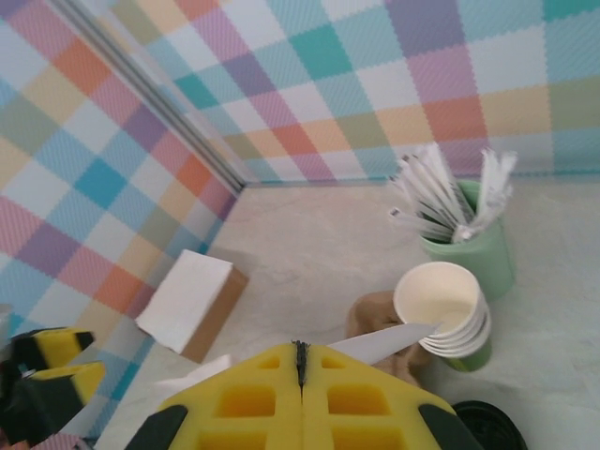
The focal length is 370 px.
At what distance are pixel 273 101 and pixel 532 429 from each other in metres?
0.674

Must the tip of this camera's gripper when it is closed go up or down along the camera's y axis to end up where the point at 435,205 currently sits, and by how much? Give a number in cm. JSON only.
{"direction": "up", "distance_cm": 6.2}

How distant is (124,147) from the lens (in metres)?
0.848

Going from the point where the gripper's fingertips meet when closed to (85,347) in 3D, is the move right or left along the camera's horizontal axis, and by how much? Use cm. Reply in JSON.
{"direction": "left", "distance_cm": 27.3}

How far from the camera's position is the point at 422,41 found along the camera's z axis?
0.520 meters

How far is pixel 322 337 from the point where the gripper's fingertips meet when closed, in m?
0.573

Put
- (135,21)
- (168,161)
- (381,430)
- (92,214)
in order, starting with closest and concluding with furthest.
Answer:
(381,430)
(135,21)
(92,214)
(168,161)

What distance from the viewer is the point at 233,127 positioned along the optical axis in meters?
0.886

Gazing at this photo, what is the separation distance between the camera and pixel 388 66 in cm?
57.5

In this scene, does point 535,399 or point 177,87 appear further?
point 177,87

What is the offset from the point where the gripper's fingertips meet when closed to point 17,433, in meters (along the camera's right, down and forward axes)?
(-0.267, 0.163, 0.257)

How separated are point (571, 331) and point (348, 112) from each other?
1.594ft

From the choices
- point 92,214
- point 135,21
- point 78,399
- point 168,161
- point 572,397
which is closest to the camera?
point 78,399

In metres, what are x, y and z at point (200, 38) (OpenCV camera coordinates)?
(-0.179, -0.352, 0.687)

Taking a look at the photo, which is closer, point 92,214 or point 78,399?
point 78,399

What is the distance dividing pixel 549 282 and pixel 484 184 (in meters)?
0.185

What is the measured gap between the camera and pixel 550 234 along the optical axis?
543 mm

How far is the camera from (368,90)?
0.629 metres

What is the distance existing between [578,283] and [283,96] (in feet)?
1.890

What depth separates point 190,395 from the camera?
0.219 feet

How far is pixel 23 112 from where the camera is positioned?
695mm

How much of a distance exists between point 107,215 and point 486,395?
0.796 m

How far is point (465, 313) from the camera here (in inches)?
15.59

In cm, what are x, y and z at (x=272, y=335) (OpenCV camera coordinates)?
(-4.4, 20.7, 70.0)

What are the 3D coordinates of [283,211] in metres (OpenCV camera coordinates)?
(-0.029, -0.036, 0.903)

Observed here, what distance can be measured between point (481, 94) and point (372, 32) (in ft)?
0.616
